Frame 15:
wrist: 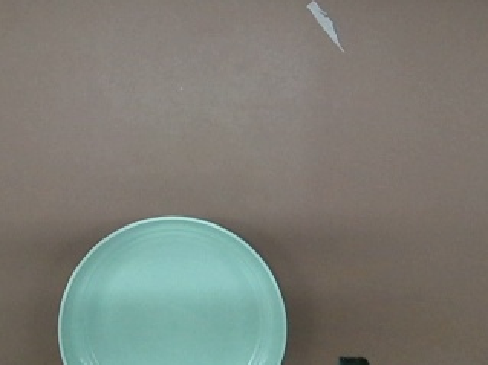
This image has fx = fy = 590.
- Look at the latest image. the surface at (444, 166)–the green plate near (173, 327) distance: 11.3 inches
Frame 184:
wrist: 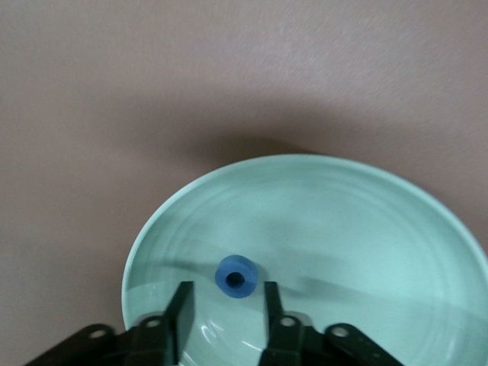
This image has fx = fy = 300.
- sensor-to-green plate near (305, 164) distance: 5.5 inches
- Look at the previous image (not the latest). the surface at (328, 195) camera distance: 21.7 inches
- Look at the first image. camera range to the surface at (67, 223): 21.1 inches
